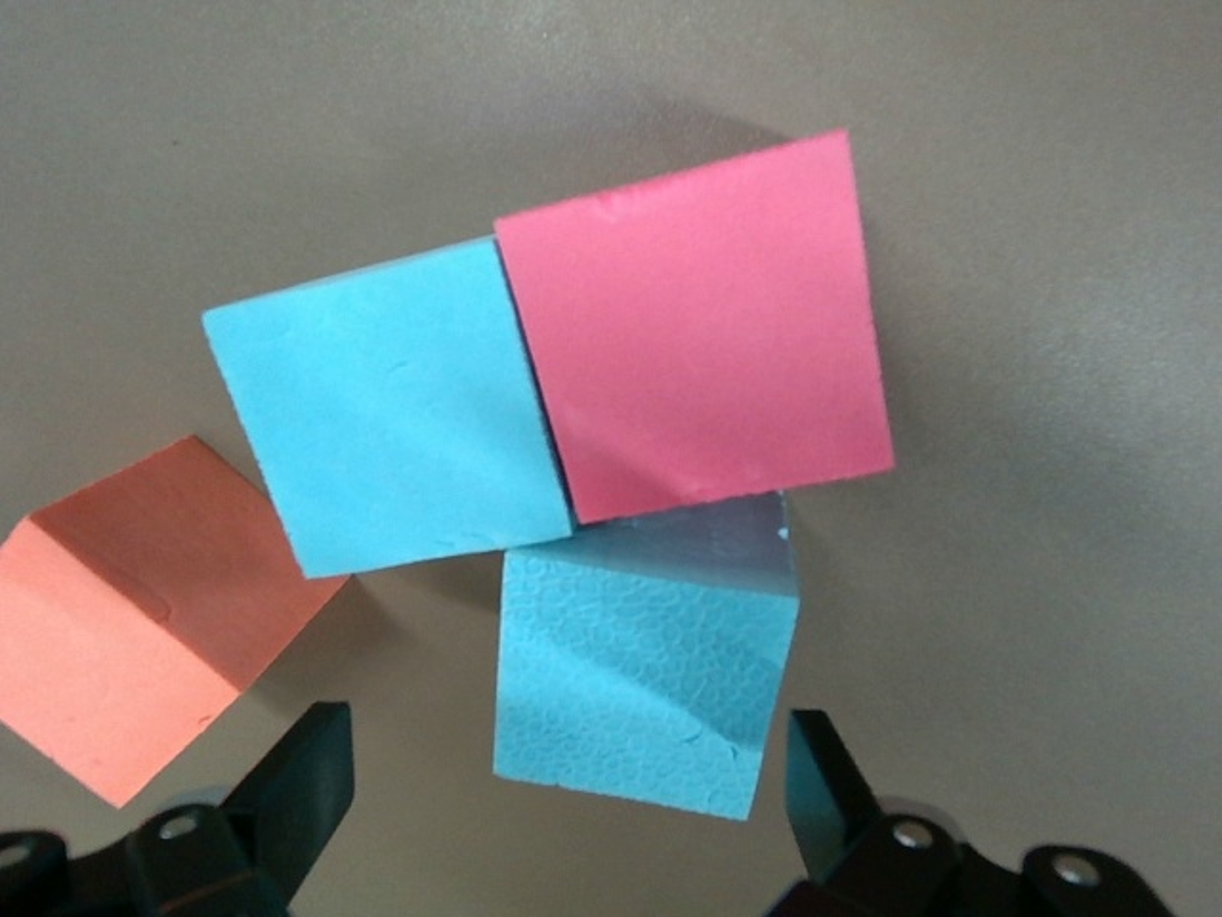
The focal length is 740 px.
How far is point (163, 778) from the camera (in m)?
0.269
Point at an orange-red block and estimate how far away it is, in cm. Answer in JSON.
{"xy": [136, 639], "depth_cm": 17.1}
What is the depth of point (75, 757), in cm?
18.6
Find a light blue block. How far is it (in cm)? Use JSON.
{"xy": [648, 671], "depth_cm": 15.4}
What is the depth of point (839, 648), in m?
0.217
